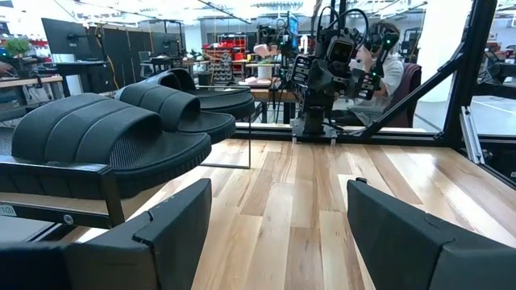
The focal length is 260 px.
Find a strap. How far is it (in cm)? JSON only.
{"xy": [164, 100], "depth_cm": 29.1}
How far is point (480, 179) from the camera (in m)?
0.54
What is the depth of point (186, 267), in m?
0.08
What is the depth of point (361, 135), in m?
0.76
